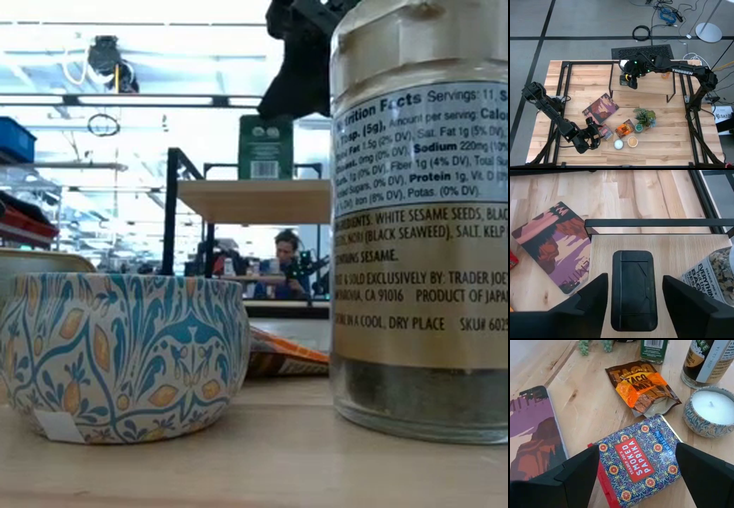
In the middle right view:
**Question:** Give the two-axis move, ignoring depth, that centers the gripper on the white-capped seasoning jar at pixel (733,272). Roughly is fine. Don't use digits.
**Answer:** Right by six centimetres / up by one centimetre.

